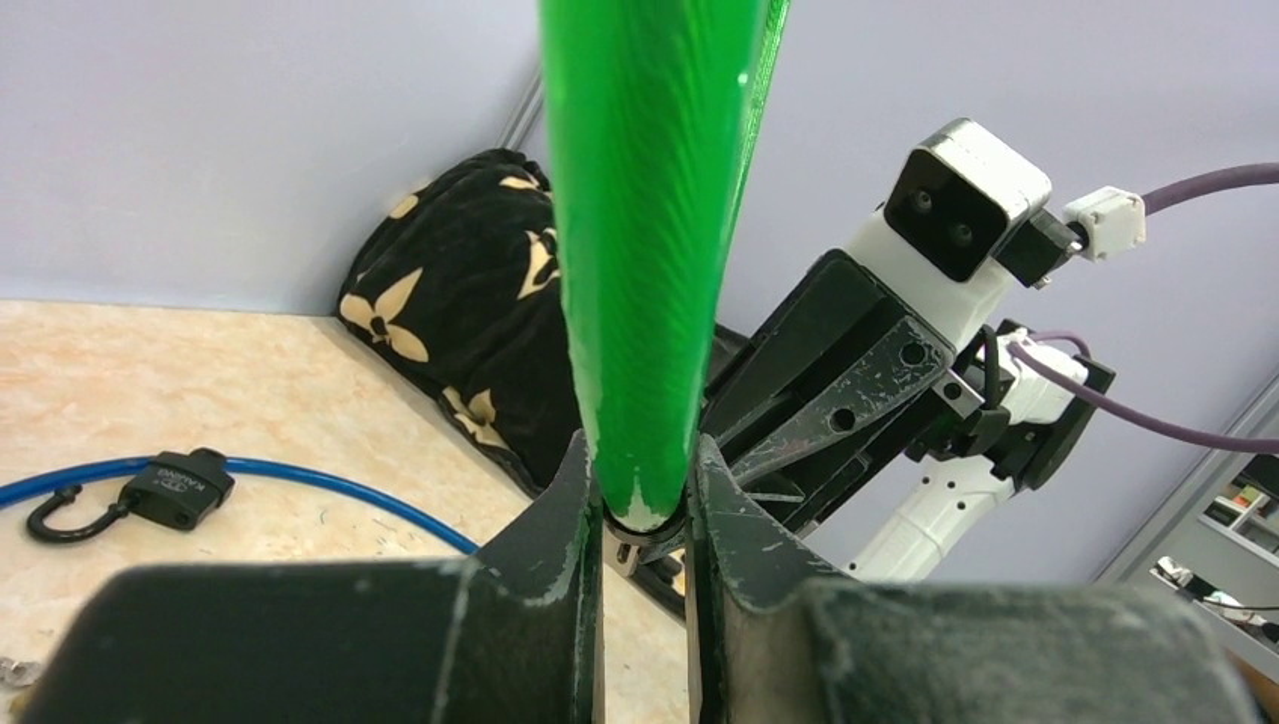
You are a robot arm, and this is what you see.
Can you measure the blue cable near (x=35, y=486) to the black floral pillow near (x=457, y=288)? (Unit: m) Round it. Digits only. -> 0.46
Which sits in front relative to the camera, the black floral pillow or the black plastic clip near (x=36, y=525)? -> black plastic clip
